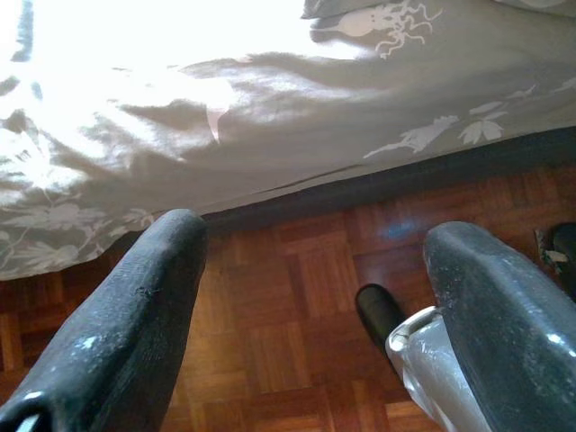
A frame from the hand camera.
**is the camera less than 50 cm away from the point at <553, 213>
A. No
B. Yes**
A

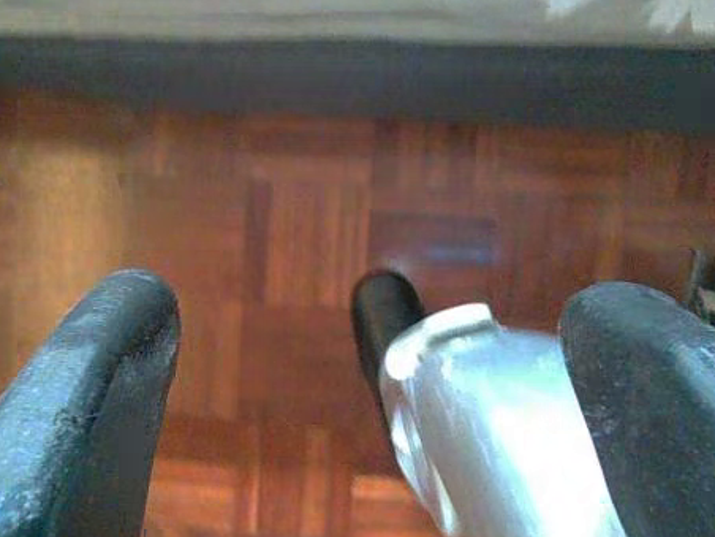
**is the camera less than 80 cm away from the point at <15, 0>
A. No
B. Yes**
B

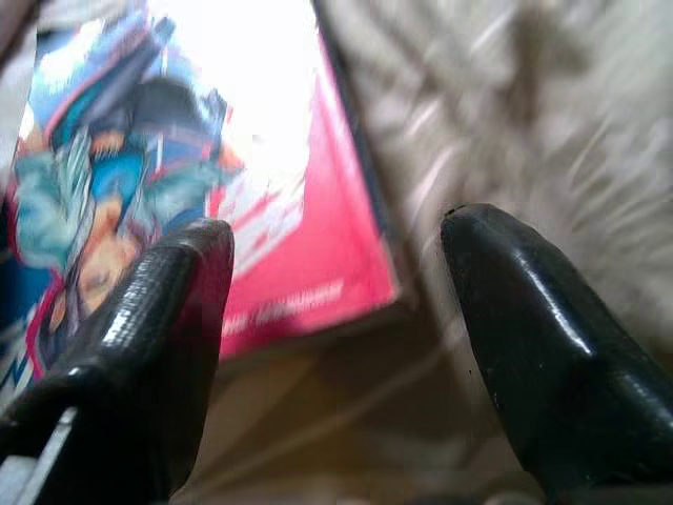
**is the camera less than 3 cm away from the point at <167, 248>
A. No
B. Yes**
A

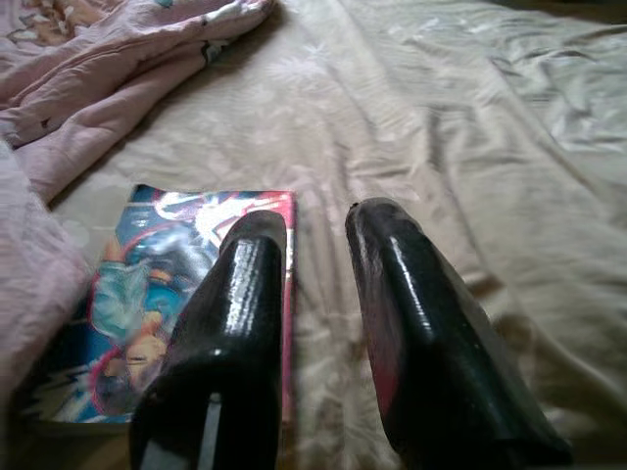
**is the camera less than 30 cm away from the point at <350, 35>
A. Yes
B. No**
B

